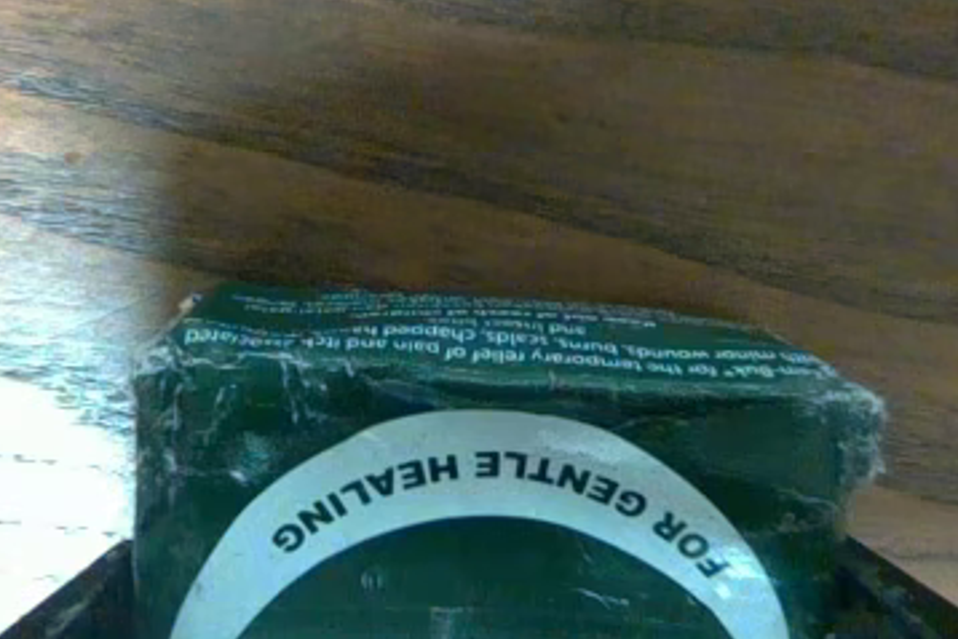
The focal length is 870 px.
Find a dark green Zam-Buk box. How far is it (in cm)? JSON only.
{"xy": [488, 520], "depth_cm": 7.2}
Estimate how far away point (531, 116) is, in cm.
9.2
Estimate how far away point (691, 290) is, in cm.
9.7
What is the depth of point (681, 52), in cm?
9.1
